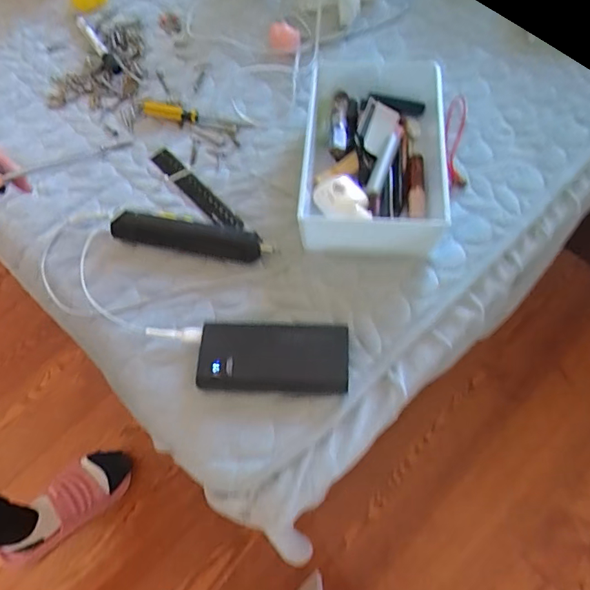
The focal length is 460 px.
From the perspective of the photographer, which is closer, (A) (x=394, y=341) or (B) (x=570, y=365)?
(A) (x=394, y=341)

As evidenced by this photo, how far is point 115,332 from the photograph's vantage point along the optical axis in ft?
1.532

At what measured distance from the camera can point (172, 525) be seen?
32.28 inches

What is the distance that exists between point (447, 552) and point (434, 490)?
96mm

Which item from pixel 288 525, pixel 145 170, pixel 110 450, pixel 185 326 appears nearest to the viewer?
pixel 288 525

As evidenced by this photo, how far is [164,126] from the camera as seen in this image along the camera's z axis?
0.587 m

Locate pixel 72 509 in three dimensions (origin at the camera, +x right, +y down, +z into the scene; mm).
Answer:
(-382, 369, 793)

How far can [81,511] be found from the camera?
2.615 feet

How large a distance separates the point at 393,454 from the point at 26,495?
680 millimetres

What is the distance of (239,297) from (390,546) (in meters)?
0.573

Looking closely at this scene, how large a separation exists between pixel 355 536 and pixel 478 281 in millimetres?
547

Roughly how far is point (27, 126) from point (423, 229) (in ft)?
1.691

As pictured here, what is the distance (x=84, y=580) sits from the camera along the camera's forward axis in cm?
79.6

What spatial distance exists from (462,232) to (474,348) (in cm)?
45.5

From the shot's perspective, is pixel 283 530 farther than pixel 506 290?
No

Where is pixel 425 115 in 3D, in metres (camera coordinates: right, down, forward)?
(0.159, -0.220, 0.565)

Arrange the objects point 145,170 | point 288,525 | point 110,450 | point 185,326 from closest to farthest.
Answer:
point 288,525 < point 185,326 < point 145,170 < point 110,450

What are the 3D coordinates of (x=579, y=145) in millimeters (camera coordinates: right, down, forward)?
(328, -173, 534)

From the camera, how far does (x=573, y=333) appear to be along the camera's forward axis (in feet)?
3.097

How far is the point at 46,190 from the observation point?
0.557m

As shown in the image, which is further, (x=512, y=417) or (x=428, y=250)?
(x=512, y=417)

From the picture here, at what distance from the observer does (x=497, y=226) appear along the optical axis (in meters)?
0.495

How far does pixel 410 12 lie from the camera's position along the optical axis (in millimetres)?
670
